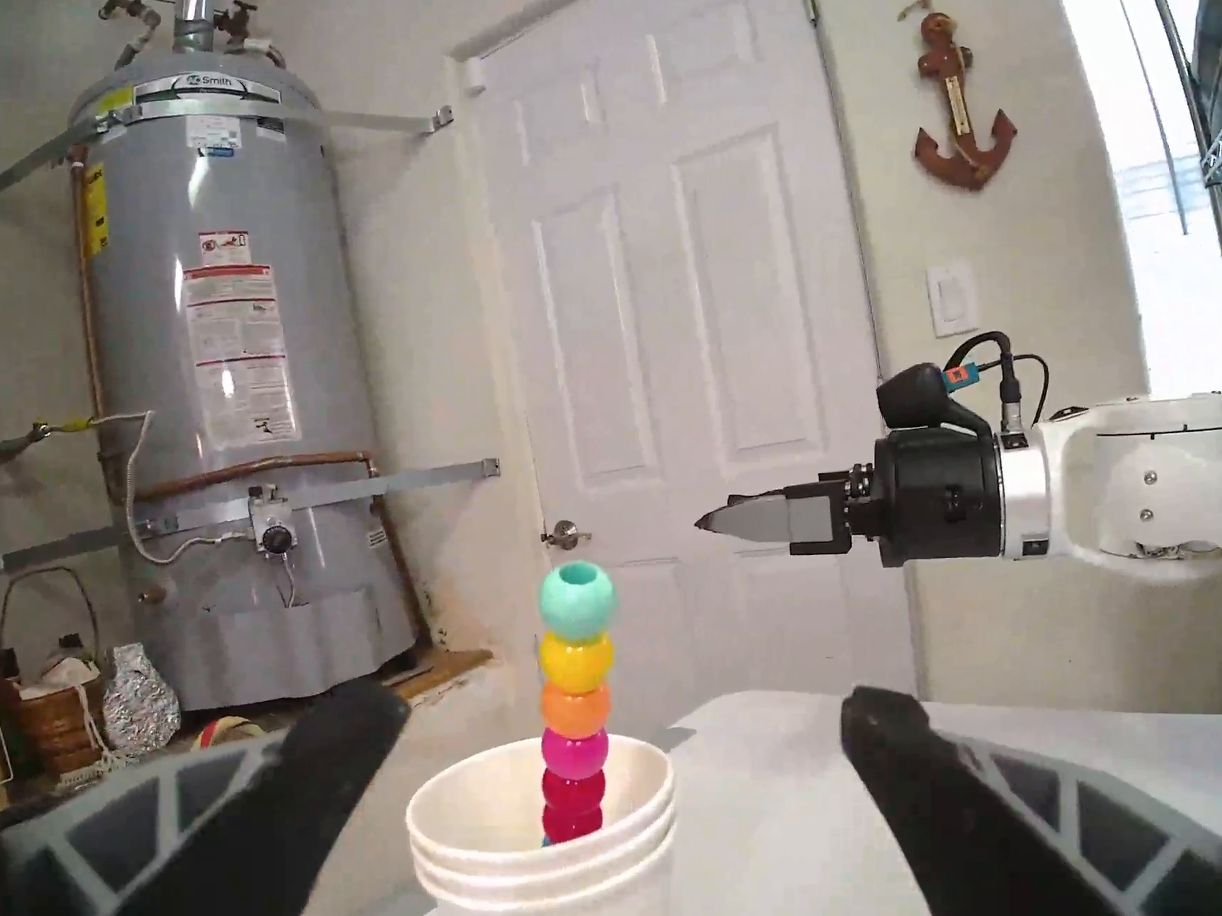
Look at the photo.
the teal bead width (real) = 1.6 cm.
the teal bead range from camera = 14.2 cm.
